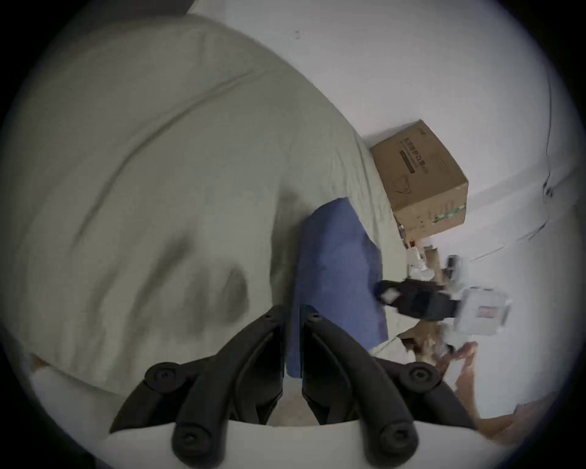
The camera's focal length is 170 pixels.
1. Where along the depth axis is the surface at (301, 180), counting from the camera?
Roughly 23.5 cm from the viewpoint.
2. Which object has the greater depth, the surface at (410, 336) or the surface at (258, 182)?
the surface at (410, 336)
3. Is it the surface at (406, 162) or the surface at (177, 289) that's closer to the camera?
The surface at (177, 289) is closest.
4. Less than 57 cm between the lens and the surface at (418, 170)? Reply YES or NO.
NO.
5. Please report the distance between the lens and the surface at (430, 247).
142.9 cm from the camera.
